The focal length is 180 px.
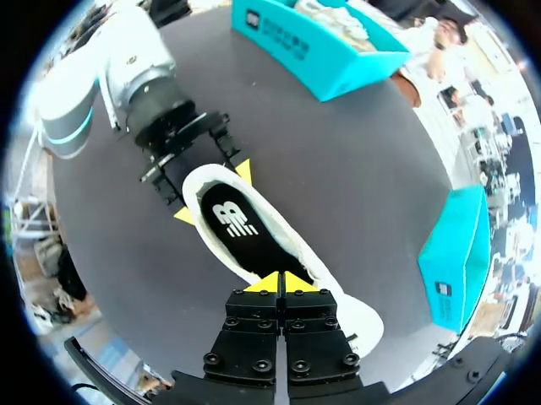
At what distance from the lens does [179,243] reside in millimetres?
230

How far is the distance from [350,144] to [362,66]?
156mm

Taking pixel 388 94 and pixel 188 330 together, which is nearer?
pixel 188 330

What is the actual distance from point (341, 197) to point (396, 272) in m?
0.22

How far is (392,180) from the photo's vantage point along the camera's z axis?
322 millimetres

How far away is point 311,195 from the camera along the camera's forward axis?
0.28 metres

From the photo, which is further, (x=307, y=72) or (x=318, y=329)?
(x=307, y=72)

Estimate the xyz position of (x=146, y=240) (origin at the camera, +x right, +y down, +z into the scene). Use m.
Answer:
(-0.214, 0.051, 0.218)

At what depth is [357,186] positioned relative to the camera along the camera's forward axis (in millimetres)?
300

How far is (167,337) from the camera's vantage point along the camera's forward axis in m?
0.20

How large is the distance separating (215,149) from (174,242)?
0.510ft

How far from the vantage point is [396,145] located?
13.18 inches

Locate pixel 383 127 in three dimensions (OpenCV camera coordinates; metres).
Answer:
(0.231, -0.183, 0.331)

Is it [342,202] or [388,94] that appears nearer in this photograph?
[342,202]

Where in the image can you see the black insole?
(232, 219)

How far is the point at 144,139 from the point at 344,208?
0.30 meters

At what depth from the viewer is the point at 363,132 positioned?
0.32m

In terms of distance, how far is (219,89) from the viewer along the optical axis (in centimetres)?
26.1
